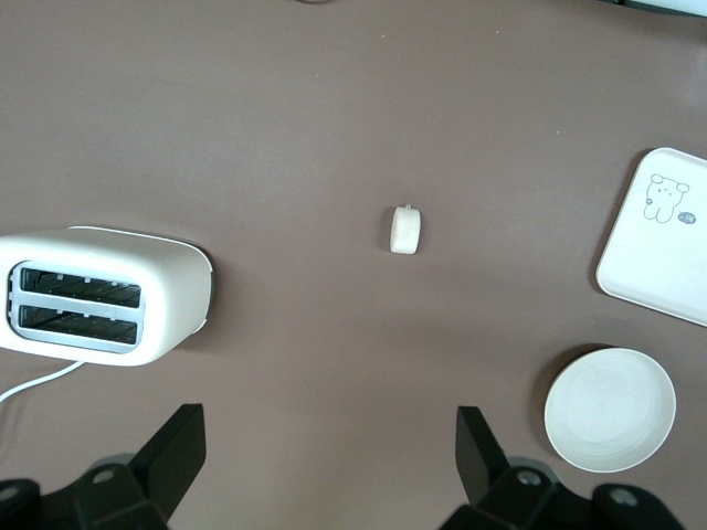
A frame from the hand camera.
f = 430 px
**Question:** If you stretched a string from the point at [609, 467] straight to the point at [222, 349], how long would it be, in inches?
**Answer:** ~24 in

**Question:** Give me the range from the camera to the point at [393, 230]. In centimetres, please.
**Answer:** About 59 cm from the camera.

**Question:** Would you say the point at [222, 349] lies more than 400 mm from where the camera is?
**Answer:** Yes

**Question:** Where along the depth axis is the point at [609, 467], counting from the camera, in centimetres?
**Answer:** Approximately 66 cm.

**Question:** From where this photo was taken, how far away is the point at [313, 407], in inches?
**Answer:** I'd estimate 26 in.

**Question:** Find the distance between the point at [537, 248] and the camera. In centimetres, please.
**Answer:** That's 62 cm.

